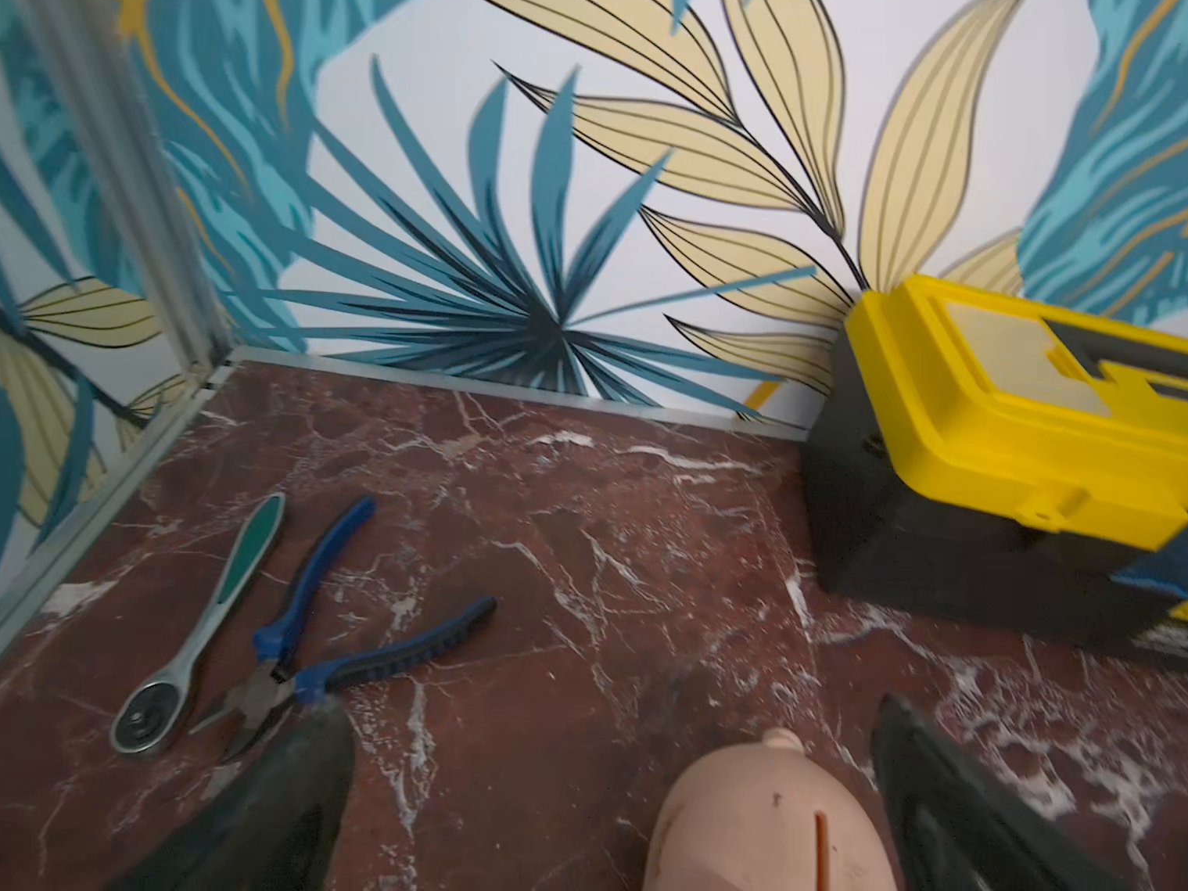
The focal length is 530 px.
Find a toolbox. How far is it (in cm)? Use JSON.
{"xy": [1089, 482], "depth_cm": 27.8}
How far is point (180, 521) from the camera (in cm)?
34.5
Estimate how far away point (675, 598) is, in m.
0.37
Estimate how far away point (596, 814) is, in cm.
27.5
